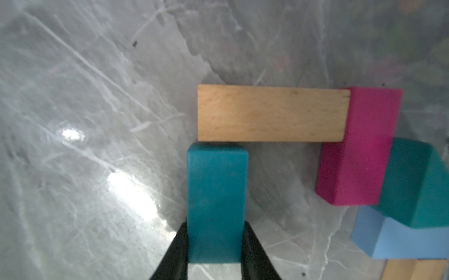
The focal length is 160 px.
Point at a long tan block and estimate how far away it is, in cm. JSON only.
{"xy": [242, 114], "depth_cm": 6.6}
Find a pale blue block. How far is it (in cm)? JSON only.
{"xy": [384, 238], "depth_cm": 9.1}
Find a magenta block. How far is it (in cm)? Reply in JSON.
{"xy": [354, 159], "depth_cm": 7.5}
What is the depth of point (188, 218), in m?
0.069
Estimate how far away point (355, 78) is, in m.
0.081
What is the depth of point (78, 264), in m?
0.088
